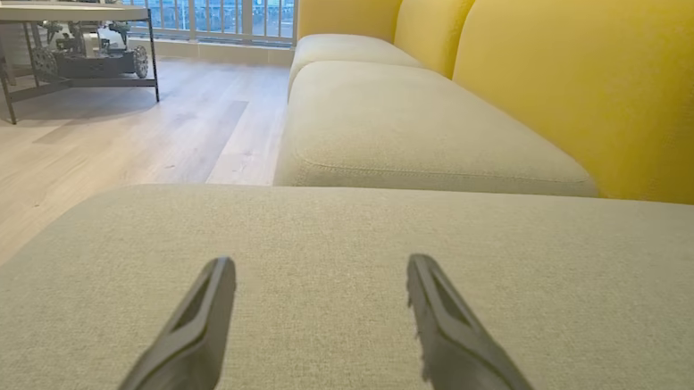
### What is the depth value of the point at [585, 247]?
42.7 cm

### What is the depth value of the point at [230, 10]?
372.2 cm

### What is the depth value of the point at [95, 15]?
191.5 cm

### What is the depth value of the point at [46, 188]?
127.7 cm

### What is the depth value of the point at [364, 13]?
281.1 cm

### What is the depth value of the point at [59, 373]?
23.9 cm

